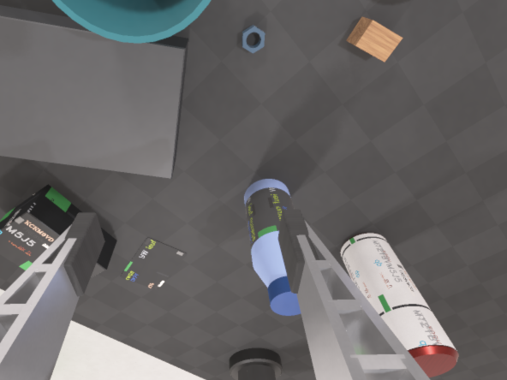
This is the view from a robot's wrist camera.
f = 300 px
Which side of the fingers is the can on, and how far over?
17.8 cm to the right
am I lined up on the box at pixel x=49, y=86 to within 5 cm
no
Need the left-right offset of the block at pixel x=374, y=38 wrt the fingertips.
12.4 cm to the right
